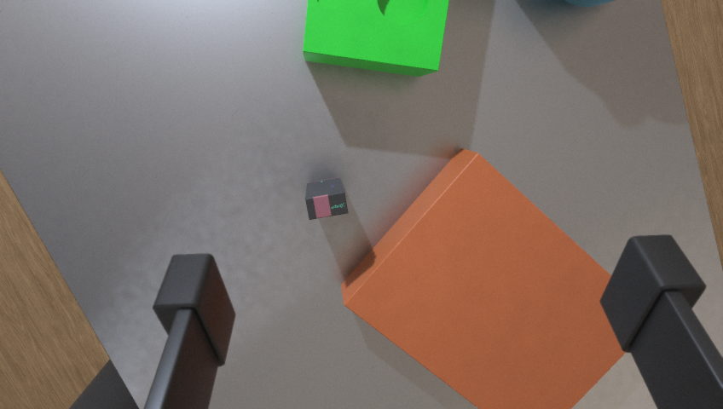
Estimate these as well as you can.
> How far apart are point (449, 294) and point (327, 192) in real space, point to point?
Approx. 0.156 meters.
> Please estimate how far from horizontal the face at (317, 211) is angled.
Approx. 0°.
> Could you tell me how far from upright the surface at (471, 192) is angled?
Approx. 90°.
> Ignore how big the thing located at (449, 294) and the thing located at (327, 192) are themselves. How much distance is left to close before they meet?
Approx. 0.060 meters.
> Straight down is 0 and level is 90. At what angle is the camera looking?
Approx. 13°.
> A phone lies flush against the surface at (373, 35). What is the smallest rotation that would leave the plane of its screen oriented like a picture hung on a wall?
Approx. 90°.
